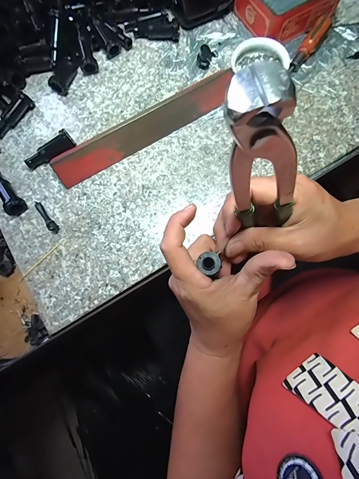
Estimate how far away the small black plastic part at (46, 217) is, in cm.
32.8
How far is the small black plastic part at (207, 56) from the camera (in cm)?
36.3
